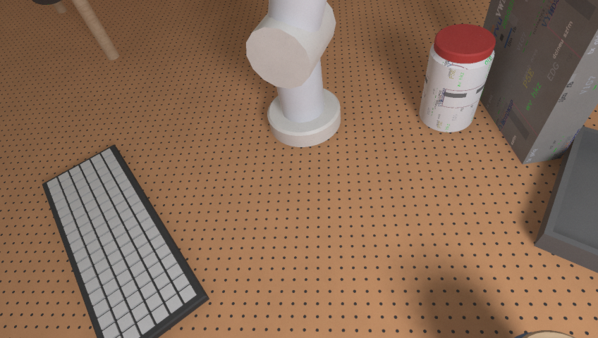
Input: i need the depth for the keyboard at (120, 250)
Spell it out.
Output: Twenty inches
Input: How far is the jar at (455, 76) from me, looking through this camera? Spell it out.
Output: Nineteen inches
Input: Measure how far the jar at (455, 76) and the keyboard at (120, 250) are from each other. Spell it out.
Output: Twenty-one inches
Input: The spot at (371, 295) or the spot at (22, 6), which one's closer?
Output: The spot at (371, 295)
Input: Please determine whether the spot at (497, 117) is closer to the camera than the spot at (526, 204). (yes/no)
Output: No
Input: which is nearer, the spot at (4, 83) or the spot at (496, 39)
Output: The spot at (496, 39)
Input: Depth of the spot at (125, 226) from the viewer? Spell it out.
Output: Twenty-one inches
